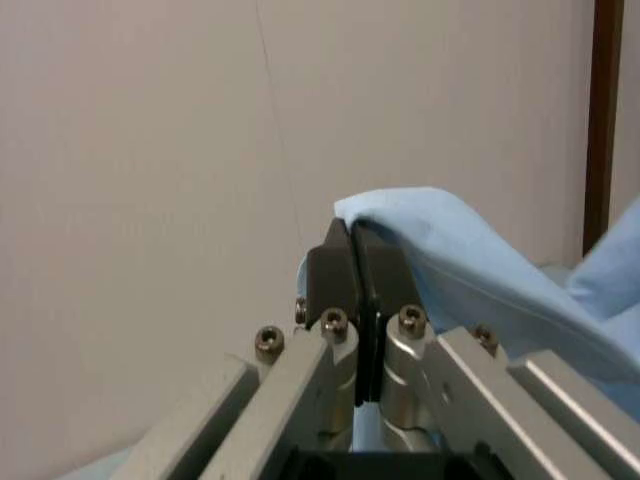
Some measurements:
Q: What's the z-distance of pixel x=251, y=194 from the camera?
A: 70.7cm
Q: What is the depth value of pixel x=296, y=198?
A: 73.0cm
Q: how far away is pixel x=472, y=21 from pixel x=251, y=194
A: 57.0cm
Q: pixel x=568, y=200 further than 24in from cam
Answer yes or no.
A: Yes
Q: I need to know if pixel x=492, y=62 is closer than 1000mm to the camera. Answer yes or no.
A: Yes
